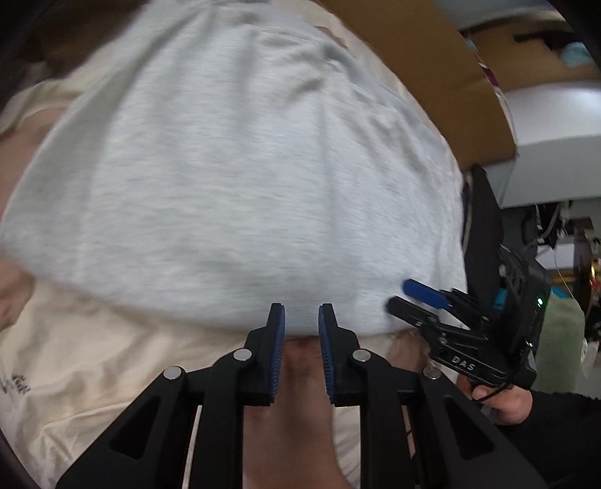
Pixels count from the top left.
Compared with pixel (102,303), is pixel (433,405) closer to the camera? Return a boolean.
true
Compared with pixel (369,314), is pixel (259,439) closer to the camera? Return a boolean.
true
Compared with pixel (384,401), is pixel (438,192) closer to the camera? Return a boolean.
false
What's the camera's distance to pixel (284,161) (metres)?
0.177m
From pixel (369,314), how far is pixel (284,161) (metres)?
0.162m
